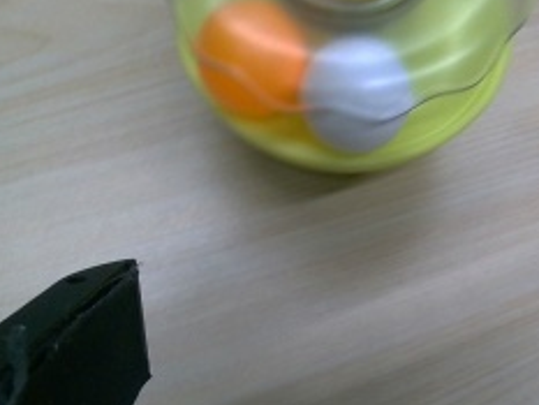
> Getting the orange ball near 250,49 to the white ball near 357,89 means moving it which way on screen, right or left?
right
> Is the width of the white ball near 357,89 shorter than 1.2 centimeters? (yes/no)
no
